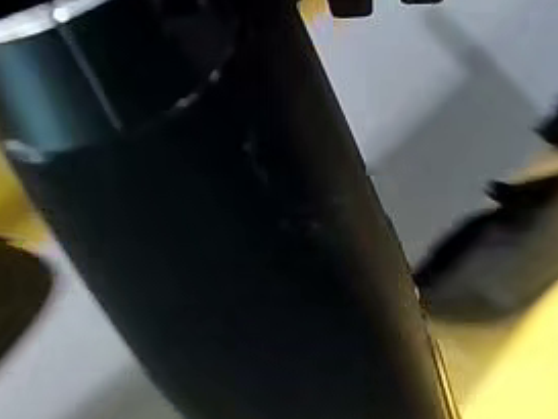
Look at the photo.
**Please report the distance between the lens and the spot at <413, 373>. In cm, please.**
8.5 cm

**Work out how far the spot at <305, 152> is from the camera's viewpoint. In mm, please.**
65 mm

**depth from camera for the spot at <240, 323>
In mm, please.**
69 mm

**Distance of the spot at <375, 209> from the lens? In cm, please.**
7.6 cm

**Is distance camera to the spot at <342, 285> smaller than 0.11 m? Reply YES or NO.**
YES

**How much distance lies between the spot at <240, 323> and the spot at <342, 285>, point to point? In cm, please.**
1.2 cm

